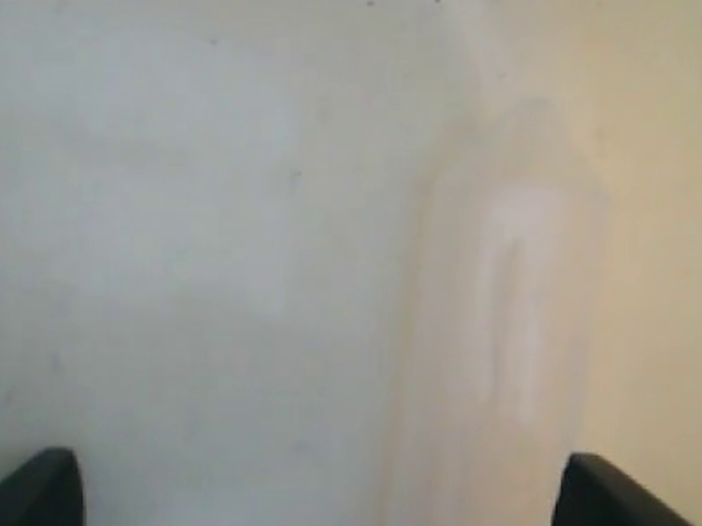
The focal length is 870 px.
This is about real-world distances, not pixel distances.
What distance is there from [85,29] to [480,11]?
6.3cm

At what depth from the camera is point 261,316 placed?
0.131 m

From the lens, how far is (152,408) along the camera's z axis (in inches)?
4.94

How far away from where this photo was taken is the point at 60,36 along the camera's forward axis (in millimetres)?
116

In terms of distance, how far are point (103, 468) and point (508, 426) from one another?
68 mm

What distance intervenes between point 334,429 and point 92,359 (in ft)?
0.130

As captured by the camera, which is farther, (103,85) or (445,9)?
(445,9)

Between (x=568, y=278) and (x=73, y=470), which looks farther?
(x=568, y=278)

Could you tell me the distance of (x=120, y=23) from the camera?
0.391ft

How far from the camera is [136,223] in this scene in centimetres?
12.2

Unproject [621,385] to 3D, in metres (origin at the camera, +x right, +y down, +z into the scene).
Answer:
(0.044, 0.020, 0.144)

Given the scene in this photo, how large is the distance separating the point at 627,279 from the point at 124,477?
0.086 m

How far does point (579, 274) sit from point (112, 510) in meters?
0.085

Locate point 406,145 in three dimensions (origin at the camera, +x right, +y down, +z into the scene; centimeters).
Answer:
(0.9, -1.9, 13.9)

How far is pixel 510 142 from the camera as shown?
0.147m

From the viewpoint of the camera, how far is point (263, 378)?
5.21 inches

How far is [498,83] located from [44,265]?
0.077 m

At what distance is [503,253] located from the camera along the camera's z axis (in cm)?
14.8

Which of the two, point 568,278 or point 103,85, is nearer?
point 103,85

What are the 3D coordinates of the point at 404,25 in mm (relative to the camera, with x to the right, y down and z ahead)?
(8, -37, 138)

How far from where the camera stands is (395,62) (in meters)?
0.137
